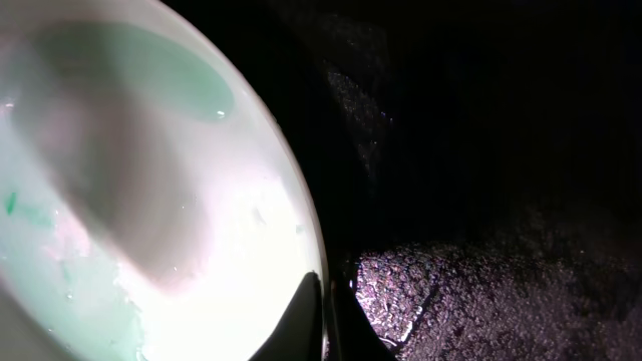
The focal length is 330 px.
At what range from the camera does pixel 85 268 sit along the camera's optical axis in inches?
5.54

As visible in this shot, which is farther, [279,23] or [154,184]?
[154,184]

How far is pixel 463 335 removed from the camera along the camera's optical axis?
0.103m

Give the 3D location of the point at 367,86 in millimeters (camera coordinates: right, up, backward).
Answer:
(14, 26, -93)

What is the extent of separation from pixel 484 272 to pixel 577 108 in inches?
1.99

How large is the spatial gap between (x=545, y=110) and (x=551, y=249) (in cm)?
3.8

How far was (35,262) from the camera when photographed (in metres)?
0.147

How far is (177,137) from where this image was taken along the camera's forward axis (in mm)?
113

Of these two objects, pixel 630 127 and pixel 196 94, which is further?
pixel 196 94

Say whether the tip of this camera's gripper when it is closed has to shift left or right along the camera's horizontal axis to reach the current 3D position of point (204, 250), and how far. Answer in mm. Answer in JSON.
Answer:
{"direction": "left", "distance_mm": 42}

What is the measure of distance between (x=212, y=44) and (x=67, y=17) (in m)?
0.056

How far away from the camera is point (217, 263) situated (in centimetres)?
12.0

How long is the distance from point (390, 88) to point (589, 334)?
90mm

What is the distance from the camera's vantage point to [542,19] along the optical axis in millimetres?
78

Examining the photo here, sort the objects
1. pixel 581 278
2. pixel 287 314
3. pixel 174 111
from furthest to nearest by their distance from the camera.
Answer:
pixel 174 111 → pixel 581 278 → pixel 287 314

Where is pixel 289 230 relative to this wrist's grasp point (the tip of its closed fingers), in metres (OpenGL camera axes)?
(-0.009, 0.018, -0.013)

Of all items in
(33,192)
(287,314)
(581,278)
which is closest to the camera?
(287,314)

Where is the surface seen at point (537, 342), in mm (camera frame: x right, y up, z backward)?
(66, -49, -97)

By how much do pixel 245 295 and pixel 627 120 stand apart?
123 millimetres

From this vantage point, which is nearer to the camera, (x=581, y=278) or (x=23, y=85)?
(x=581, y=278)

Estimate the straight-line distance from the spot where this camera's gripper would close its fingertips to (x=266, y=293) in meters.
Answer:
0.029

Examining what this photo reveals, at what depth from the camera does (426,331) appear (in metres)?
0.107

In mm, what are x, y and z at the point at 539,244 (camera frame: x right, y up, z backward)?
(62, -18, -90)

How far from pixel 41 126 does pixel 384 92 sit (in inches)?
5.28

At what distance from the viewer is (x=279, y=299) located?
4.53 inches

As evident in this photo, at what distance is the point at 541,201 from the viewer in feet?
0.286

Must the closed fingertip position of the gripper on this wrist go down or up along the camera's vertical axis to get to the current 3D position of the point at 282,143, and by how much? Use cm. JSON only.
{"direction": "up", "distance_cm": 4.6}
